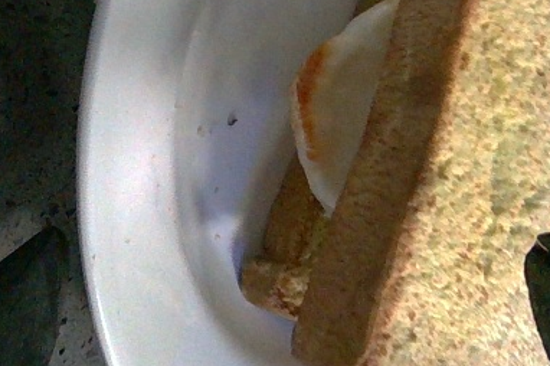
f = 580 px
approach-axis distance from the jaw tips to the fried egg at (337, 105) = 2 inches
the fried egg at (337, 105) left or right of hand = Right
